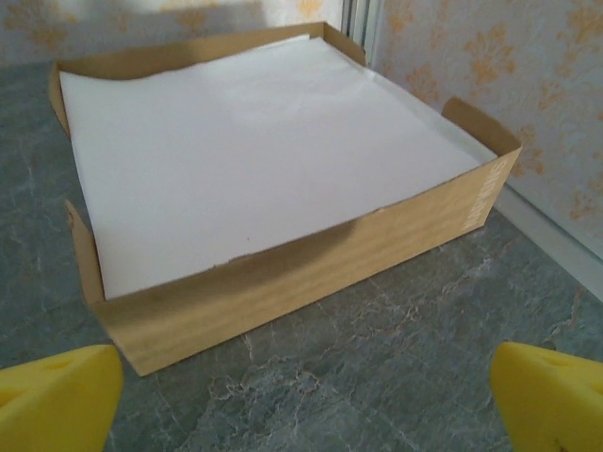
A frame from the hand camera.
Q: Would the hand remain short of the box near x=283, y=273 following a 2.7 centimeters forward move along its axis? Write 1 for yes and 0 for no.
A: 1
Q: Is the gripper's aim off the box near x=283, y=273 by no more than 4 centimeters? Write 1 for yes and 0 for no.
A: 1
